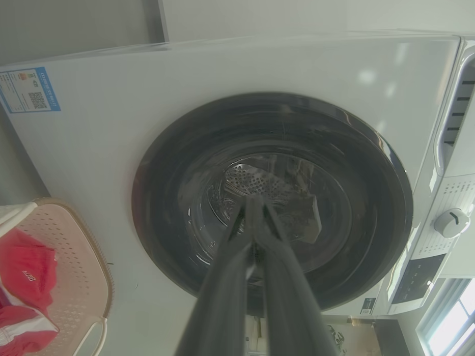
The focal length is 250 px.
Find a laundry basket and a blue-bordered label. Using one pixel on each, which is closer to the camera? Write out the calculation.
Laundry basket: pixel (44, 217), depth ≈ 41.8 cm
Blue-bordered label: pixel (23, 85), depth ≈ 37.4 cm
Comparison: 37.4 < 41.8
Answer: blue-bordered label
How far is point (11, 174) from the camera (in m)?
0.450
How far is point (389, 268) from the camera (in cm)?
43.4
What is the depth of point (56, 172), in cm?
45.3
